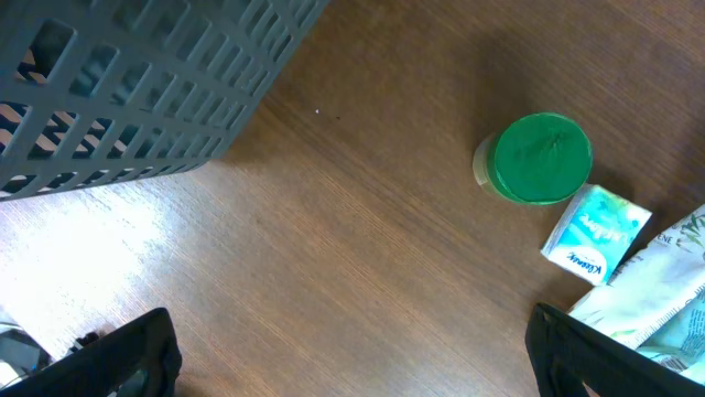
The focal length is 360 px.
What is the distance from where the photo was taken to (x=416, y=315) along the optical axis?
35.3cm

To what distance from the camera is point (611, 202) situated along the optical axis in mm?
296

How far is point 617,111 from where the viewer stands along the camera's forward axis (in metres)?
0.321

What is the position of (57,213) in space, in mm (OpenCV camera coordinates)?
(-342, 16, 408)

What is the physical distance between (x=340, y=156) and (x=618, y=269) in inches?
10.66

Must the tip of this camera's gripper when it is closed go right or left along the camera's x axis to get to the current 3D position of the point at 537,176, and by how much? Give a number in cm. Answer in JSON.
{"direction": "right", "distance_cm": 13.1}

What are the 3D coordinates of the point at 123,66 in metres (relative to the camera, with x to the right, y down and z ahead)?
(-0.108, -0.062, 0.166)

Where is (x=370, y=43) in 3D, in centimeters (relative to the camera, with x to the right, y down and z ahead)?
(1.6, -15.3, 35.1)

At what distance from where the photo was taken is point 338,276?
36.3 centimetres

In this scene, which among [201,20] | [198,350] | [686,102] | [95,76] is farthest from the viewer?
[198,350]

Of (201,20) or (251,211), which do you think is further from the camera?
(251,211)

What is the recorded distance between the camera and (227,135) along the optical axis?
0.333 meters

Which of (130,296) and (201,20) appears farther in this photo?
(130,296)

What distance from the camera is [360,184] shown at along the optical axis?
0.357 m

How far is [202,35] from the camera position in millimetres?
200

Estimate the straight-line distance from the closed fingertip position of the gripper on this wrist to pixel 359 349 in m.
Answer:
0.293

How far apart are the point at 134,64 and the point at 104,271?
32.4 cm

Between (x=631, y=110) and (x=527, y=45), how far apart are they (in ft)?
0.361

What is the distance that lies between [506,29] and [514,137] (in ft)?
0.467

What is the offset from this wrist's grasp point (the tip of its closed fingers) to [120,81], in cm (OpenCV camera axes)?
(-11.0, -9.0, 7.3)

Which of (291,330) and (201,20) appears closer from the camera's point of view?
(201,20)

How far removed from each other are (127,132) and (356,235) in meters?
0.215

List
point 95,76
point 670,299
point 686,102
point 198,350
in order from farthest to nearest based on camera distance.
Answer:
point 198,350 > point 686,102 > point 670,299 > point 95,76

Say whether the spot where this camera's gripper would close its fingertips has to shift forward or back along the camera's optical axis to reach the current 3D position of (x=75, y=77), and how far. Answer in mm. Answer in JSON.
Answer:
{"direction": "forward", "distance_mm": 53}

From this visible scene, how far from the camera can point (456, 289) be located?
0.347 metres

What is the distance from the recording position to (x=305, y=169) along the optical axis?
0.365 m

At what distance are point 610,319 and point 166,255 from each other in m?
0.430
